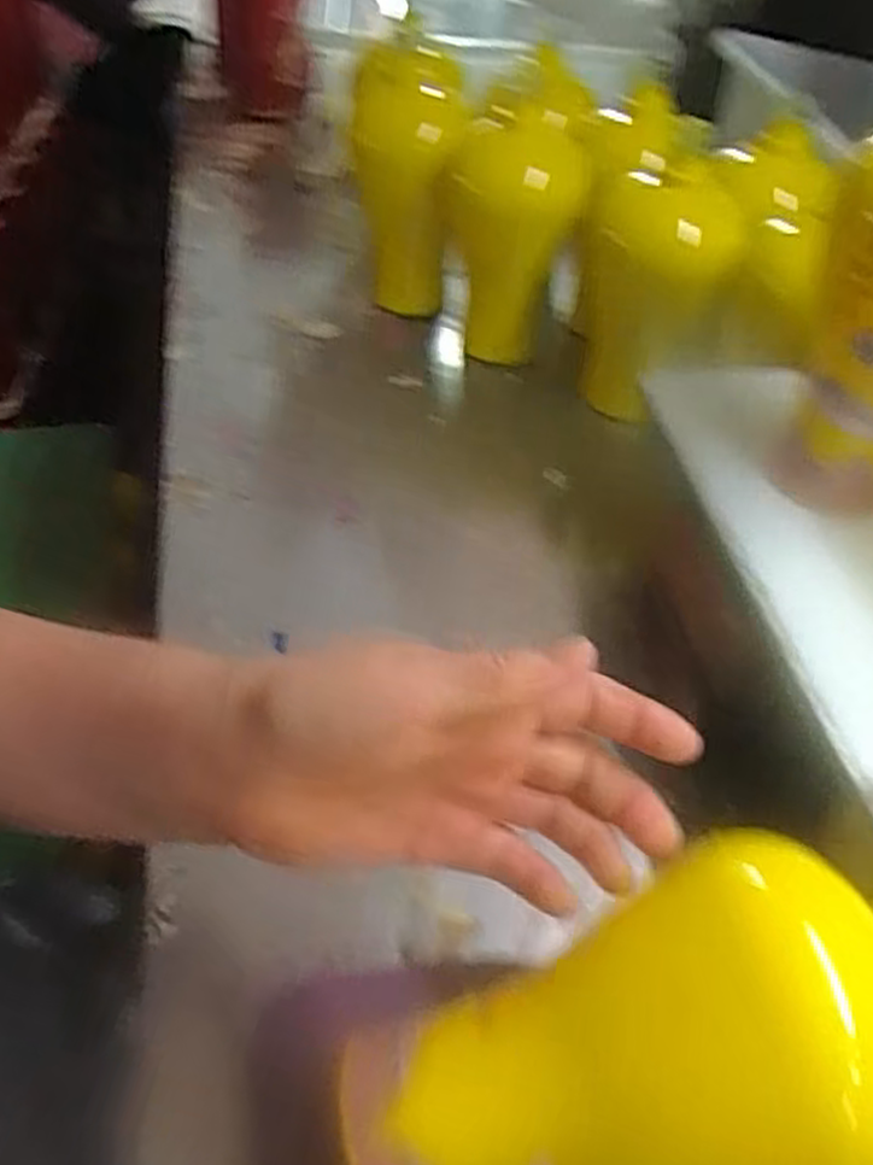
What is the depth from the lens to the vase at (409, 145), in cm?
75.6
